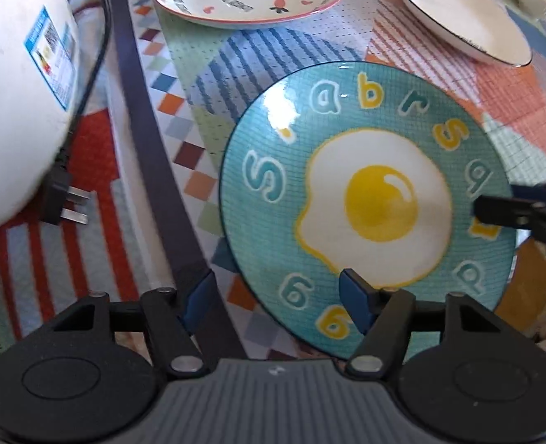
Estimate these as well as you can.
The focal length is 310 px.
Operator: Which is closer to the camera if you compare pixel (x=96, y=186) and pixel (x=305, y=387)?
Robot: pixel (x=305, y=387)
Operator: Pixel (x=250, y=347) is how far from the camera in centimeters?
Robot: 16.6
Operator: Pixel (x=451, y=318) or pixel (x=467, y=62), farther from camera?
Robot: pixel (x=467, y=62)
Operator: I'd like the distance from the camera to pixel (x=257, y=370). (Unit: centimeters)
Robot: 6.2
Operator: how far is pixel (x=451, y=318) from pixel (x=257, y=370) in real life
(Unit: centimeters)
Robot: 5.9
Operator: Depth reading at pixel (x=189, y=128) in centimeters?
Robot: 20.5
